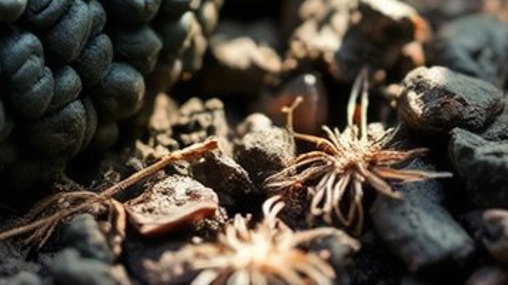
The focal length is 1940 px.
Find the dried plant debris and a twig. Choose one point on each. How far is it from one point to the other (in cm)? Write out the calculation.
Dried plant debris: at (348, 166), depth ≈ 16.9 cm
Twig: at (63, 211), depth ≈ 16.8 cm
Difference across the image ≈ 2.5 cm
Depth difference = 16.9 - 16.8 = 0.1 cm
Distance = √(difference across the image² + depth difference²) = √(2.5² + 0.1²) = 2.5 cm
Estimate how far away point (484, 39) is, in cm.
18.5
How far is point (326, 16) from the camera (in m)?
0.190
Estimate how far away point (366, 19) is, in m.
0.183
